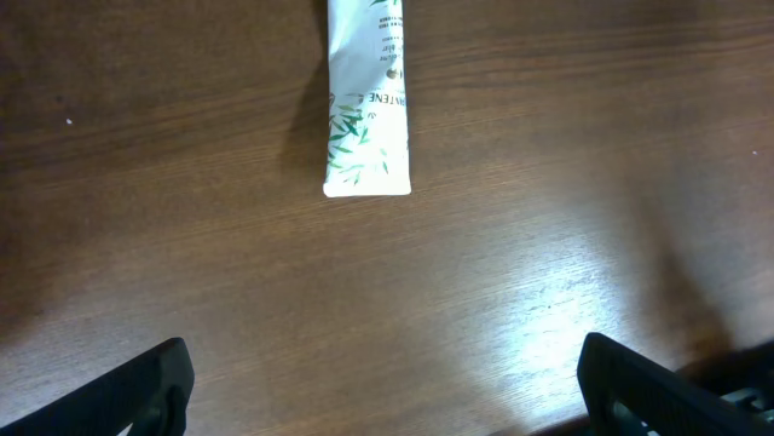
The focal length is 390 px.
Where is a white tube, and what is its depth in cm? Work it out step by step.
Pixel: (367, 116)
Edges: (330, 98), (405, 98)
Size in the image = 405 − 330 = 75 px
True size ≈ 5.3 cm
Depth = focal length × true size ÷ size in the image = 390 × 5.3 ÷ 75 = 27.6 cm
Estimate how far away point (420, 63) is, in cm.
30.7
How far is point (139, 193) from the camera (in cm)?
27.3
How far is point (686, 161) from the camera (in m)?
0.37
